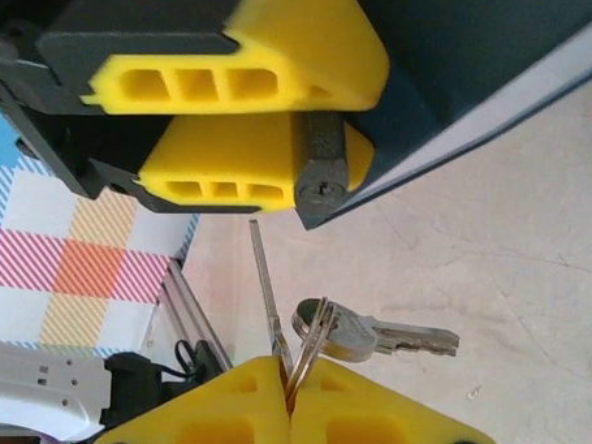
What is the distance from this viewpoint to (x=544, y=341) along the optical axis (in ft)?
0.892

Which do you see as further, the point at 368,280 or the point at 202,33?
the point at 368,280

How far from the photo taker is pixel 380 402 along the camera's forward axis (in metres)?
0.075

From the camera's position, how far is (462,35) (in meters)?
0.104

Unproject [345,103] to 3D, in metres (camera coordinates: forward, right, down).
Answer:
(0.110, 0.011, -0.026)

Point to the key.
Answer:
(263, 272)

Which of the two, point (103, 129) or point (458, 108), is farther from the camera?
point (103, 129)

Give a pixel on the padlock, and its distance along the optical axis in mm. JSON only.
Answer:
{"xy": [320, 173], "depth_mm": 114}

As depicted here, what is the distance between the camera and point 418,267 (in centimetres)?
35.9

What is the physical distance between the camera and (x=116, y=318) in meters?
0.820

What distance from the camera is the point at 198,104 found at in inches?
4.21

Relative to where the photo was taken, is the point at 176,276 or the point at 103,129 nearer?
the point at 103,129

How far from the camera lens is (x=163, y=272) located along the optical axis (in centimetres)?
82.7

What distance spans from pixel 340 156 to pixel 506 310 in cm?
22.4

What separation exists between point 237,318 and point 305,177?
1.587ft

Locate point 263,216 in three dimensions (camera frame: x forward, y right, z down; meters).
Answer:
(0.571, -0.036, -0.006)

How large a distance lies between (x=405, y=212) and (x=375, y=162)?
0.811ft

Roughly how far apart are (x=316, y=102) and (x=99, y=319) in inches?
31.11

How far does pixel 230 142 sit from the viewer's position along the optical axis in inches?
5.15
